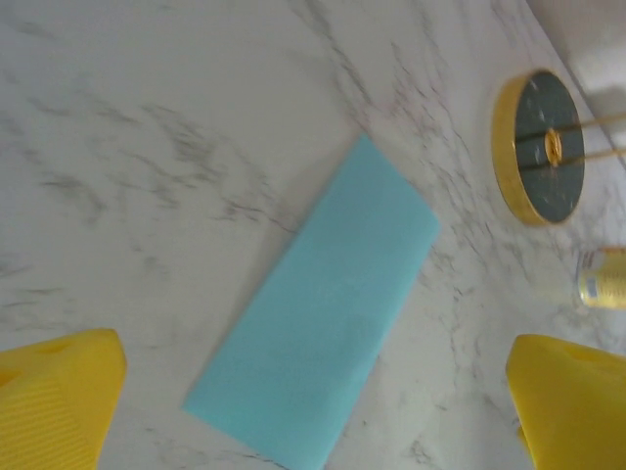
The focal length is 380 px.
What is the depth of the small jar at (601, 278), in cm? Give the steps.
Physical span ≈ 6.8 cm
Edges: (601, 248), (601, 306)
Span in pixels = 306 - 248 = 58 px
Depth = focal length · physical span / span in pixels = 380 · 6.8 / 58 = 44.6 cm
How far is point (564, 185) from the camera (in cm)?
38.8
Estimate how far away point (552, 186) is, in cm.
37.2
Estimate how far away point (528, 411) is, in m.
0.085
